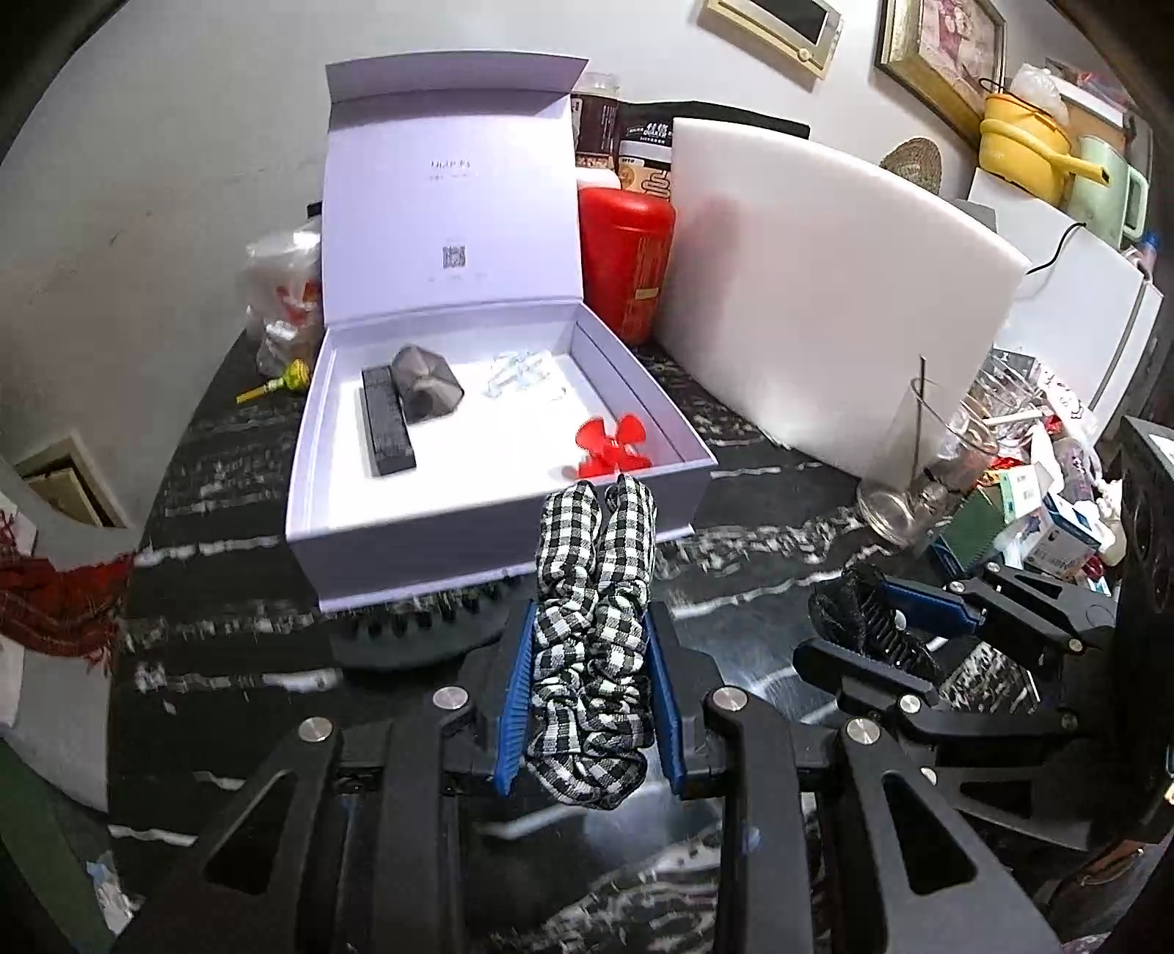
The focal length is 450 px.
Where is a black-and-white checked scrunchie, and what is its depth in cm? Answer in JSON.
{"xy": [594, 609], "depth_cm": 11.1}
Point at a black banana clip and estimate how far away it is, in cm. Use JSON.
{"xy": [432, 623], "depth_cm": 19.6}
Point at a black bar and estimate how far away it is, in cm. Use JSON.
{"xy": [387, 420], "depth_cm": 28.4}
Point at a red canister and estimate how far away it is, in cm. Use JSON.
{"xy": [624, 264], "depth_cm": 36.3}
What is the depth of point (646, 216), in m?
0.335
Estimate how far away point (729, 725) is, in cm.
7.1
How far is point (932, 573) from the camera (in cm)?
27.6
